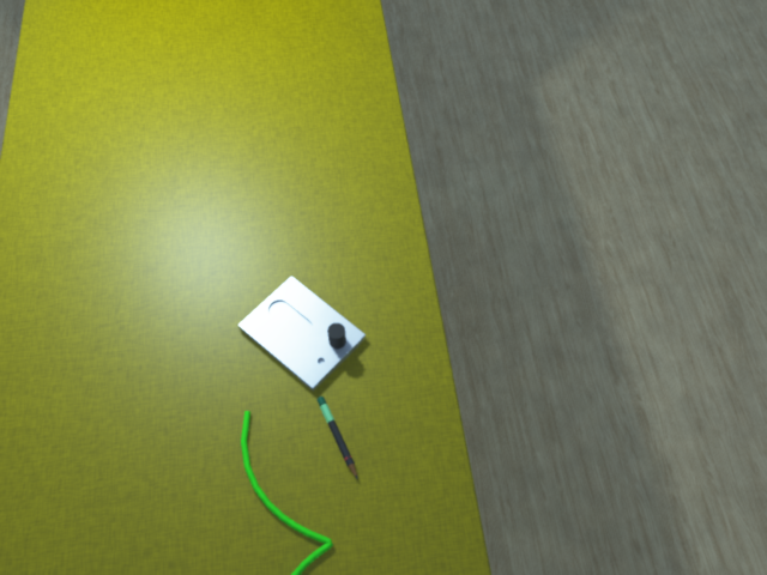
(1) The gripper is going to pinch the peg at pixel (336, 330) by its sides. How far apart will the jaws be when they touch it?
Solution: Around 2.0 cm.
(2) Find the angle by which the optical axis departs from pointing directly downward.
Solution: Around 30°.
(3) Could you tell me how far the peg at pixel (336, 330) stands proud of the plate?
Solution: Around 2.6 cm.
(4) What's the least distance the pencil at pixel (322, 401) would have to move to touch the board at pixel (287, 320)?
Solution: Around 1.1 cm.
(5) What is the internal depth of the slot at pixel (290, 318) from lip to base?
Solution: Around 0.3 cm.
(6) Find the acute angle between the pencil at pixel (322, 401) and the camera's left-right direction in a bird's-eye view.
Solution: Around 65°.
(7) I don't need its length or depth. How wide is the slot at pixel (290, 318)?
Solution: Around 2.5 cm.
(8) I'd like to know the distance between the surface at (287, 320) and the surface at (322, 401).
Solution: Around 10.9 cm.
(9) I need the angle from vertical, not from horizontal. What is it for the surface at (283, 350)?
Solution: Around 90°.
